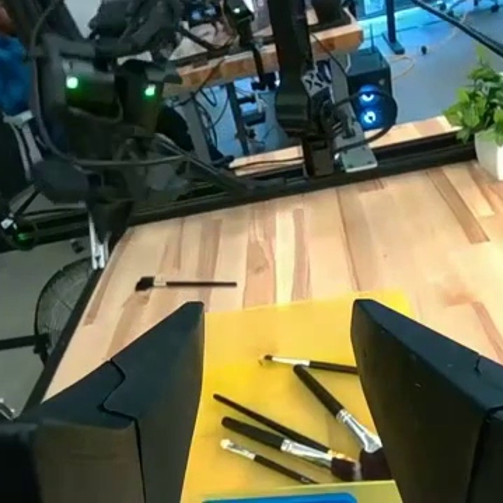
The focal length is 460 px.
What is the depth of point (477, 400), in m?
0.064
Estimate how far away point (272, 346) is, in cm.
48.0
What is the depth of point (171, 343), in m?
0.082
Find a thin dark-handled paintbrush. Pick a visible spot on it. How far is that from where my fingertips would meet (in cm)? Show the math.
Where the fingertips would meet: pixel (288, 325), depth: about 10.9 cm
Thin dark-handled paintbrush: pixel (345, 468), depth: about 36.3 cm
Forward = object depth - fingertip depth = 36.3 - 10.9 = 25.4 cm
Right of the fingertips: about 7.0 cm
Down from the fingertips: about 15.9 cm
Distance = sqrt(forward^2 + right^2 + down^2) = sqrt(25.4^2 + 7.0^2 + 15.9^2) = 30.8 cm
